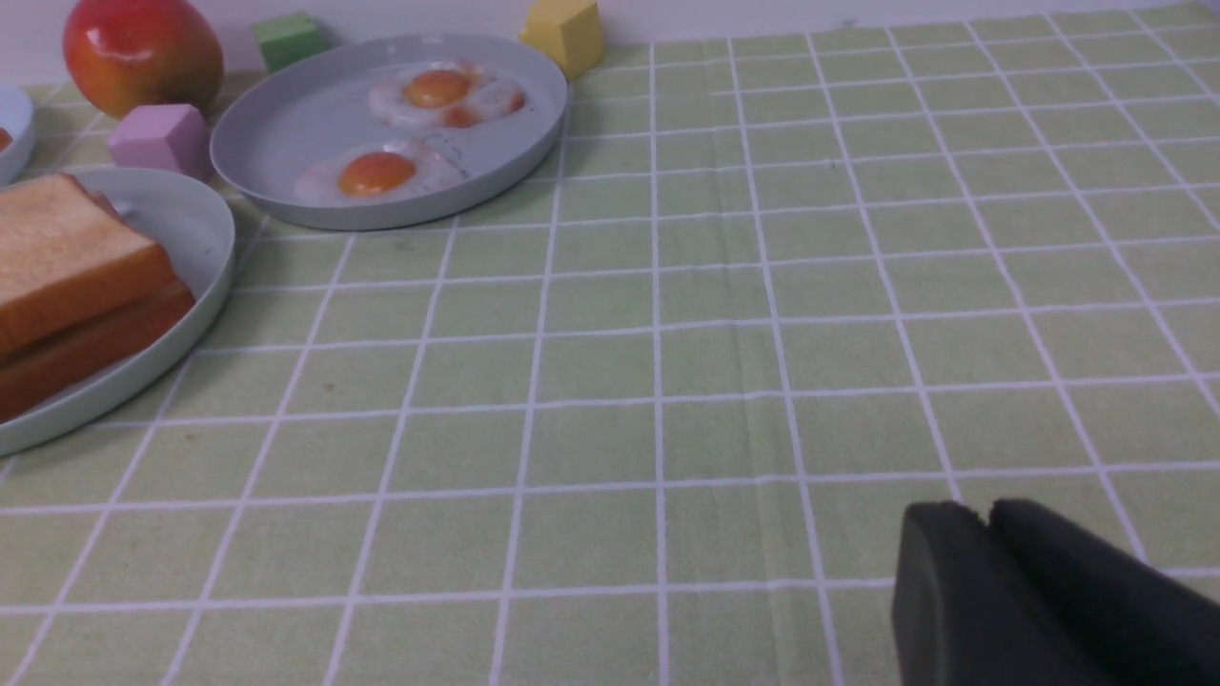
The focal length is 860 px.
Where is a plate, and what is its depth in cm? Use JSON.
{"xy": [298, 120], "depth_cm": 49.4}
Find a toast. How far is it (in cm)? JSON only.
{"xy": [82, 265], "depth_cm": 33.1}
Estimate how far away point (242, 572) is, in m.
0.279
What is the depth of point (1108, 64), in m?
0.477
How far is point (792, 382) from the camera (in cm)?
32.2
